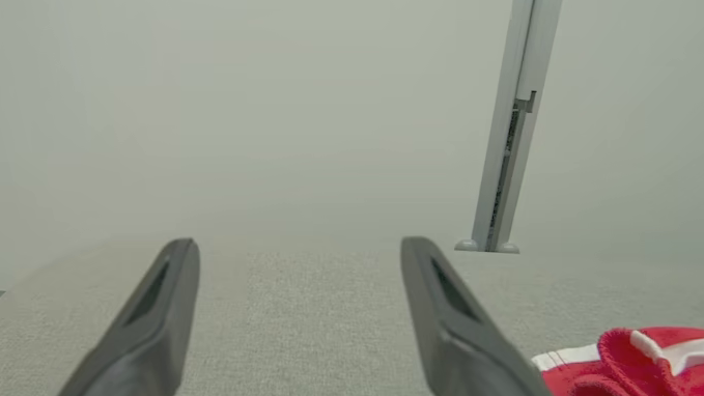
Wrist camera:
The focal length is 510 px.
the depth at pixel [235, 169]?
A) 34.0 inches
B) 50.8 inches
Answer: A)
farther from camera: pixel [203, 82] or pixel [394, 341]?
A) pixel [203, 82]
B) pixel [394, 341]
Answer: A)
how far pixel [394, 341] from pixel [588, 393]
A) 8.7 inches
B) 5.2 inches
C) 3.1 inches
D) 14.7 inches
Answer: B)
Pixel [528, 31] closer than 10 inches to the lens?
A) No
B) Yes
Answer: A)
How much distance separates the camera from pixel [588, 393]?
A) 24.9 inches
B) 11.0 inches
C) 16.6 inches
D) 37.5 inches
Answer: B)
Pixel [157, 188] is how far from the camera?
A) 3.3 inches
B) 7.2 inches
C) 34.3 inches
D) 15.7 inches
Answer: C)
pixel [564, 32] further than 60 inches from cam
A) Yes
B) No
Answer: B)
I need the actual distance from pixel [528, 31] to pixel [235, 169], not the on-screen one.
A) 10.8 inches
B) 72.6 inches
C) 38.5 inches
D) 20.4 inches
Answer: D)
